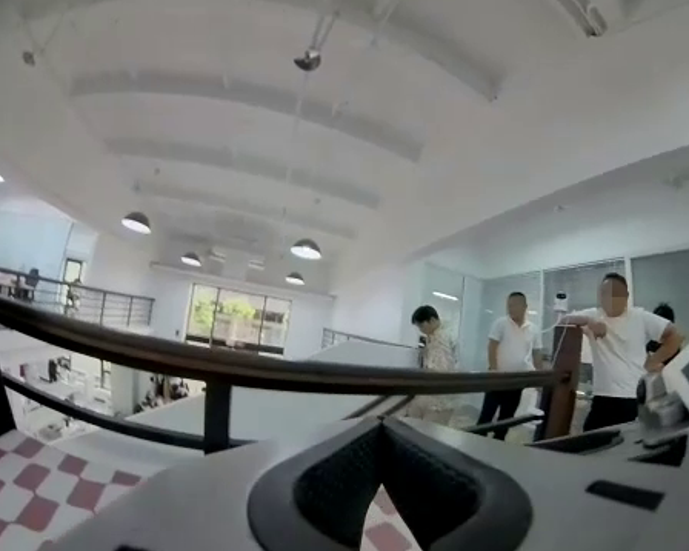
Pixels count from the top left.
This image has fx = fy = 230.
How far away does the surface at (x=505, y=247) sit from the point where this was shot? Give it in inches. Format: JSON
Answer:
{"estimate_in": 135.6}
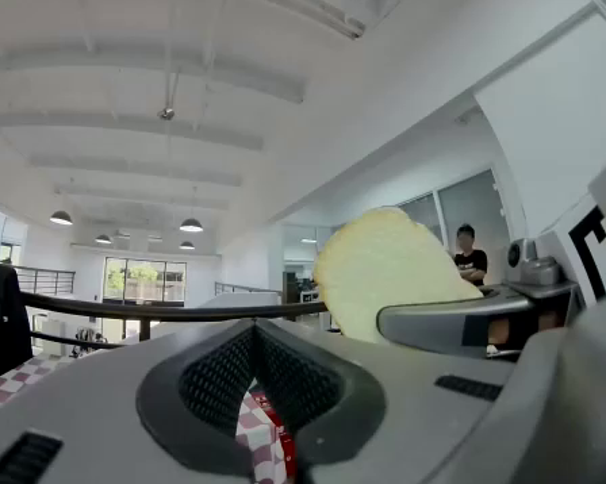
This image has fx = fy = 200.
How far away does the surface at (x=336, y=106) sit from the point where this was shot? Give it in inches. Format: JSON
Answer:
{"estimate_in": 79.4}
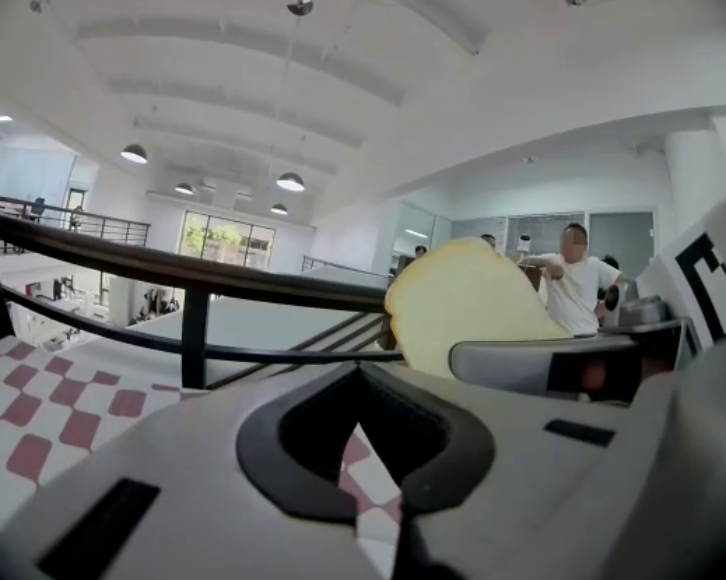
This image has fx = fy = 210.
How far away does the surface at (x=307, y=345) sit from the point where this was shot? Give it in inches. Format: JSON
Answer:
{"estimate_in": 75.0}
